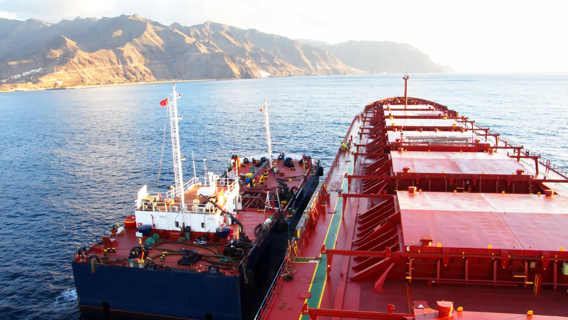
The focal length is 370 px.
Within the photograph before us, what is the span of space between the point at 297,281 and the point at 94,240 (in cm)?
2302

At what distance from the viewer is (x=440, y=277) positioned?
620 inches

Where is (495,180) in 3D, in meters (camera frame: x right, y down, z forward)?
(14.38, 1.42, 25.19)

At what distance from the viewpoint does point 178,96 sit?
82.8 ft

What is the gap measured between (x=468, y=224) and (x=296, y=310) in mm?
8636

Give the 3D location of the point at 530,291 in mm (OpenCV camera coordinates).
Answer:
(10014, 5338, 14992)

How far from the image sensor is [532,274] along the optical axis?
49.3ft

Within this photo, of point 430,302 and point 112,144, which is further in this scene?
point 112,144

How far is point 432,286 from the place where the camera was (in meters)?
15.6

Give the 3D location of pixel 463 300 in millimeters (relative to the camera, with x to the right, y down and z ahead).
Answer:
(7060, 5515, 14539)

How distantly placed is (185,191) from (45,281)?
12.0 meters

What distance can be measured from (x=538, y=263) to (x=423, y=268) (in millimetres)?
4384

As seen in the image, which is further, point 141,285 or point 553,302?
point 141,285

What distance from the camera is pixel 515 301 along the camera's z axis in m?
14.4

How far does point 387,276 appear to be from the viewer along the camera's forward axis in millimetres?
16266

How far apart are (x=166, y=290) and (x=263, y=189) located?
14104mm

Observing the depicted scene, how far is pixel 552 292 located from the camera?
14.9 metres

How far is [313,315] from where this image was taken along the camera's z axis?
12539 millimetres

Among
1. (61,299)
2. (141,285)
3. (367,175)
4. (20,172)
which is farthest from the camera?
(20,172)

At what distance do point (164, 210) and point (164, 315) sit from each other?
6888 mm

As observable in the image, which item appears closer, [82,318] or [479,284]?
[479,284]

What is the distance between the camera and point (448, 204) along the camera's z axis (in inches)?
759

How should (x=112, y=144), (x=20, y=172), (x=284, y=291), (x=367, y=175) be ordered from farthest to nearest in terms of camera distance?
(x=112, y=144) > (x=20, y=172) > (x=367, y=175) > (x=284, y=291)
